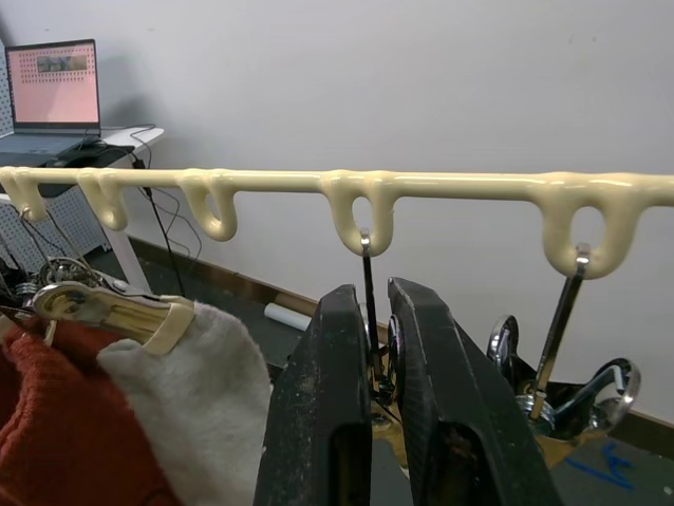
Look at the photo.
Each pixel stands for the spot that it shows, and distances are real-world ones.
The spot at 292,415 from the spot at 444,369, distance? 2.5 cm
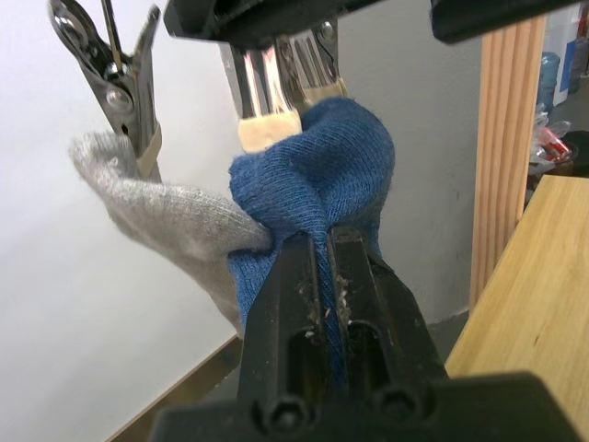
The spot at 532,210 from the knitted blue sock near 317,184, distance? 29.6 cm
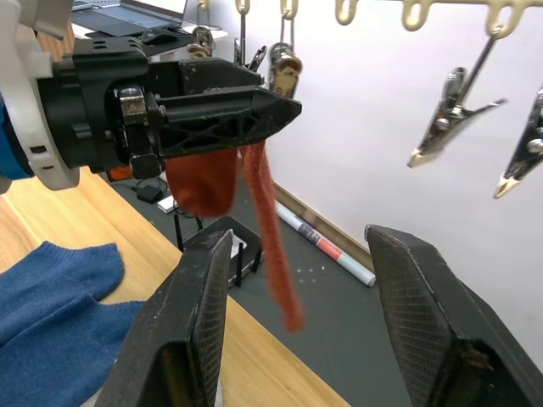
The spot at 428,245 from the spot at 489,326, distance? 2.3 cm
